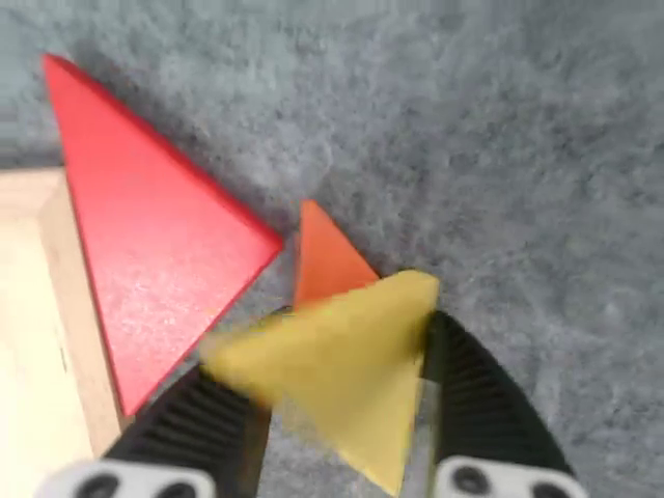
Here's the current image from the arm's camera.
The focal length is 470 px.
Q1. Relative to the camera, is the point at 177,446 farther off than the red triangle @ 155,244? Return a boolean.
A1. false

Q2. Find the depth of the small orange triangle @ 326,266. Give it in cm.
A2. 12.7 cm

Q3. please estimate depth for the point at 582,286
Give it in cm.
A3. 13.2 cm

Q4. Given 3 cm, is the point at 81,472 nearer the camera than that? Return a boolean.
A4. false

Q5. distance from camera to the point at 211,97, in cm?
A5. 12.0 cm

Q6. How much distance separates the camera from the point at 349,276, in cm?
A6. 12.8 cm

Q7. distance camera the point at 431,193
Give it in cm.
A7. 12.5 cm

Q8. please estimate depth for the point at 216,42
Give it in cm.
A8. 11.6 cm

